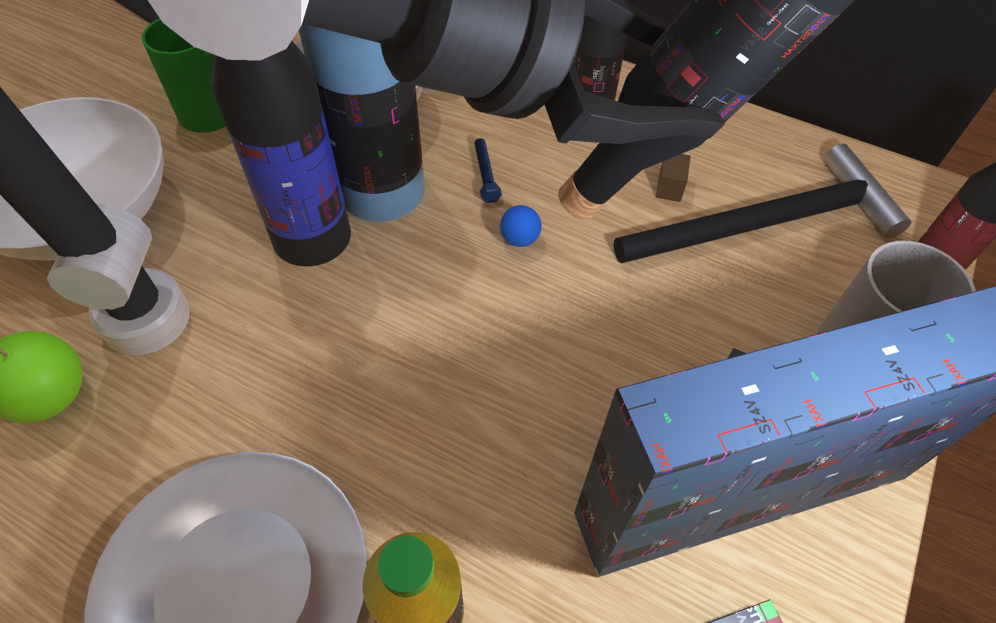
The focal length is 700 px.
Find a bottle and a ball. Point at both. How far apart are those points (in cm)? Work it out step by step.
Bottle: at (413, 582), depth ≈ 38.2 cm
Ball: at (520, 226), depth ≈ 65.4 cm
Offset across the image ≈ 23.5 cm
Depth offset = 65.4 − 38.2 = 27.2 cm
Straight-line distance = √(offset across the image² + depth offset²) = √(23.5² + 27.2²) = 35.9 cm
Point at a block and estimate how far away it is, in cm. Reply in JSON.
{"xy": [673, 177], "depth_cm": 70.0}
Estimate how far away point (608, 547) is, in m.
0.462
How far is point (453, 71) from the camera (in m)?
0.300
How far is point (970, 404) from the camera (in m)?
0.420
